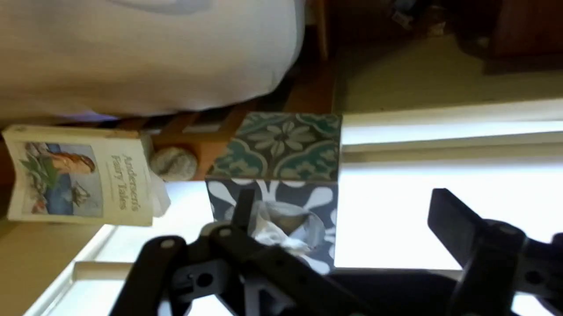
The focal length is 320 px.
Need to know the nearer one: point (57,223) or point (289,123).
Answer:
Point (289,123)
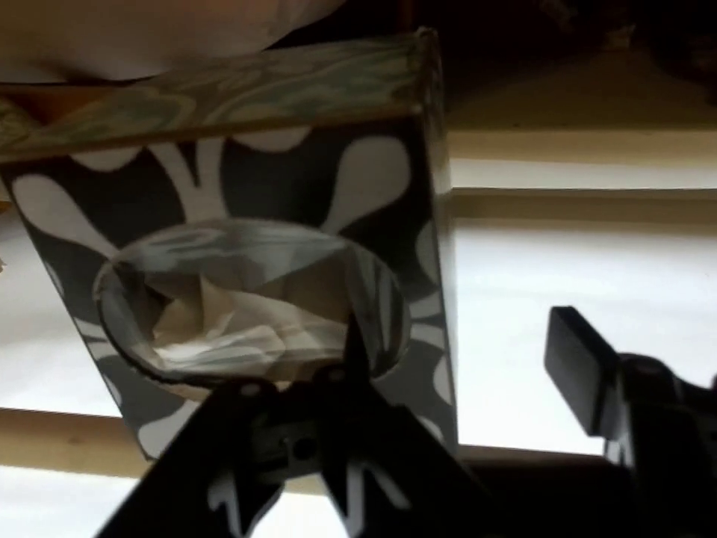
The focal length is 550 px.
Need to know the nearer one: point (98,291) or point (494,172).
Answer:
Point (98,291)
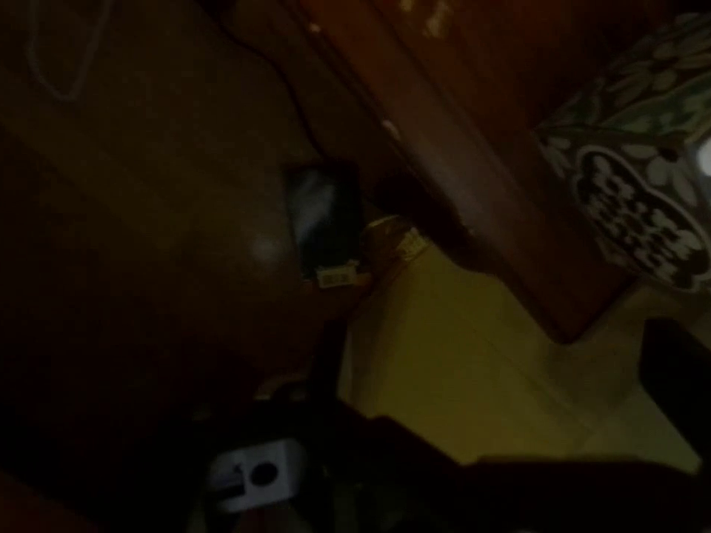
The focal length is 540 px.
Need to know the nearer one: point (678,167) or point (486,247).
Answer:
Point (678,167)
